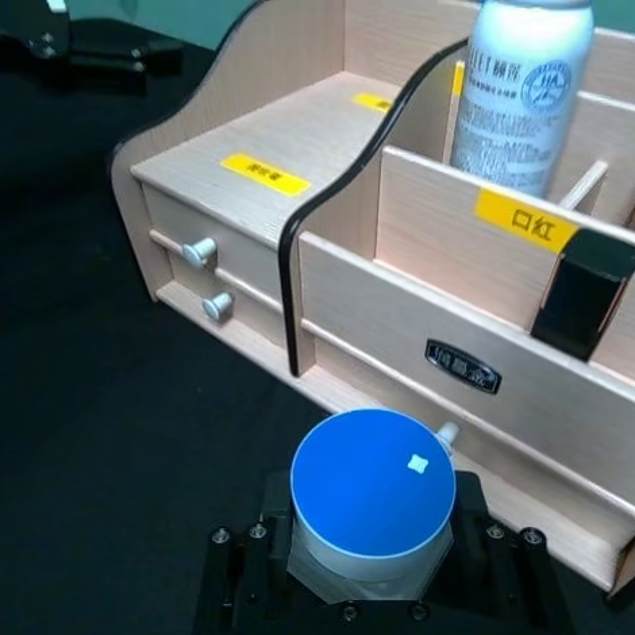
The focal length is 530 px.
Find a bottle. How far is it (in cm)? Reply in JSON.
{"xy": [530, 46], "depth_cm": 18.0}
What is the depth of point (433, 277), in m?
0.254
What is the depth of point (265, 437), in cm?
24.7
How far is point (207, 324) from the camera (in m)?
0.294
